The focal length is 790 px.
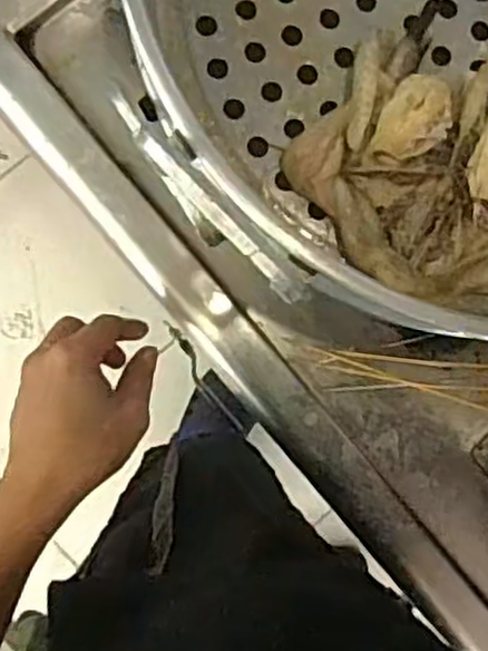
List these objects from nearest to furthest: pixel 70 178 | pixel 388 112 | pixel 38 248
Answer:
pixel 388 112 < pixel 70 178 < pixel 38 248

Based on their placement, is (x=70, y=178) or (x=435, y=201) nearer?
(x=435, y=201)

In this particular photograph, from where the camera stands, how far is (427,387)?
0.627 m

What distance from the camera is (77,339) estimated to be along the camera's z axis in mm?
502

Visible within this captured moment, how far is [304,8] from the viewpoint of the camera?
0.462 meters

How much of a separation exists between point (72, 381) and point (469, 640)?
0.374m

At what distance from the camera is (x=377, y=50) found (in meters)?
0.429

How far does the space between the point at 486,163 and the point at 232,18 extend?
172 mm

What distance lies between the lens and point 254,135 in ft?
1.499

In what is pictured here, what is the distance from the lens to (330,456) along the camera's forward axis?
608 mm

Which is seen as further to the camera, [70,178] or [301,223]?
[70,178]

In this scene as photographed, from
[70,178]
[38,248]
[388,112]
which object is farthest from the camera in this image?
[38,248]

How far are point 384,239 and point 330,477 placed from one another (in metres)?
0.238

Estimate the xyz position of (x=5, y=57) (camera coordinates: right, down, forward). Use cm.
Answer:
(-17.9, -20.4, 61.0)

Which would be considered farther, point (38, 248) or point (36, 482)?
point (38, 248)

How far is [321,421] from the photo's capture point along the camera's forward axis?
608 mm

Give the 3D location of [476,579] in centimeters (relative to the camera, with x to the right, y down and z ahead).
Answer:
(18.5, 20.0, 62.9)

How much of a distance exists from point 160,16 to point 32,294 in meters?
1.000

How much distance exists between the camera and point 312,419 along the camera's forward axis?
608 millimetres

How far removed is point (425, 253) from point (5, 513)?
0.270 m

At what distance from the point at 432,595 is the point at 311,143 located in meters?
0.373

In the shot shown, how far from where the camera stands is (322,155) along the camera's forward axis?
0.437 metres

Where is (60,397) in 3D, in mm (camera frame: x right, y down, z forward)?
(-104, 40, 477)
